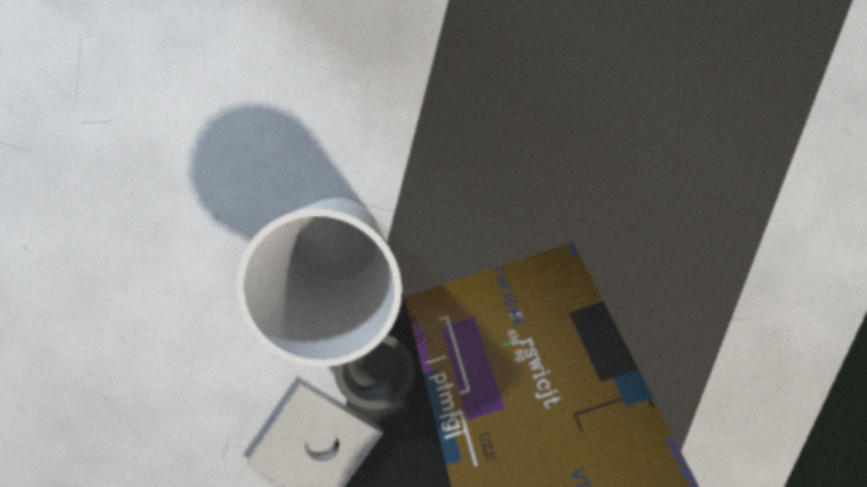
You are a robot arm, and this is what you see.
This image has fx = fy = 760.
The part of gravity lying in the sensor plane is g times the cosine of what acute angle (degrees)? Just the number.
78
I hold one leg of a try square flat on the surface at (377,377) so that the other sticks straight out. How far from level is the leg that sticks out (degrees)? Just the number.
90
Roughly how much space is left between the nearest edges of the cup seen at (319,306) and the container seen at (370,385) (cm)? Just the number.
2.6
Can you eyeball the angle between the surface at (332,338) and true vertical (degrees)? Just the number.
6
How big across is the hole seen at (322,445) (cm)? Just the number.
2.1
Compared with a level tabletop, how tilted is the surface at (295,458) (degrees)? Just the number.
0
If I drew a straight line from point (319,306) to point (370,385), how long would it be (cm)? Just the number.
7.9
